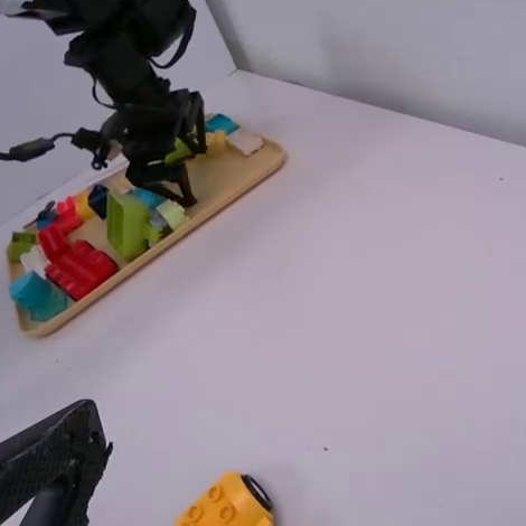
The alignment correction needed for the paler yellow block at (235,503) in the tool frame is 5 cm left and 17 cm down.
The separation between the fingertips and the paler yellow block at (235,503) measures 21 cm.
